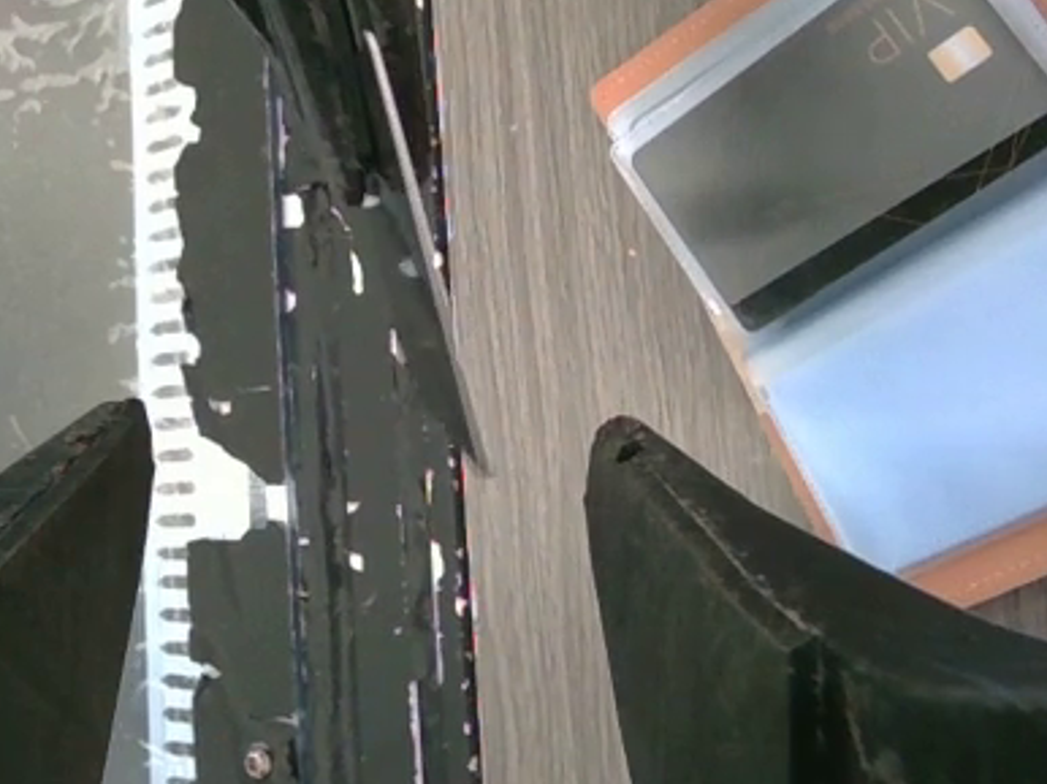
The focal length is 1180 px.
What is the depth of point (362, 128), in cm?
15.7
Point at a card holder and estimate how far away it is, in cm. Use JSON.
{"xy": [1045, 381], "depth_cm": 25.0}
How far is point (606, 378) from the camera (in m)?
0.319
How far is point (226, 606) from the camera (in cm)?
38.2
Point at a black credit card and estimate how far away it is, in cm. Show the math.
Location: (901, 107)
Edges: (696, 257), (1007, 26)
Size in the image = √((1007 - 696)² + (257 - 26)²) = 387 px
Real size ≈ 8.4 cm
Distance = focal length · real size / size in the image = 1180 · 8.4 / 387 = 25.6 cm
